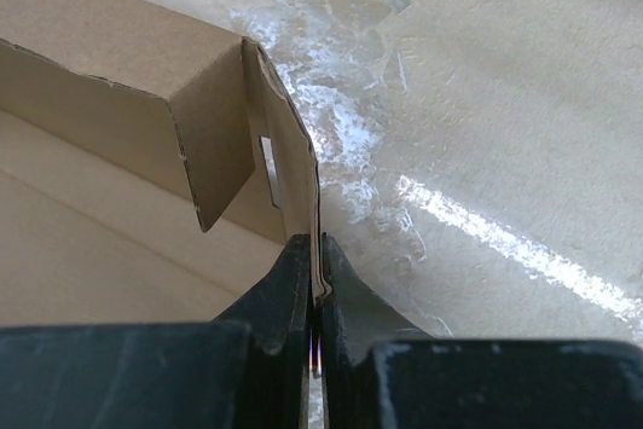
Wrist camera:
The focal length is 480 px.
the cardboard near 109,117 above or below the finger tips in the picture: Above.
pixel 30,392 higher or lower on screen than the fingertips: Lower.
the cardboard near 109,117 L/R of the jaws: Left.
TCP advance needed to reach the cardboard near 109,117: 6 centimetres.
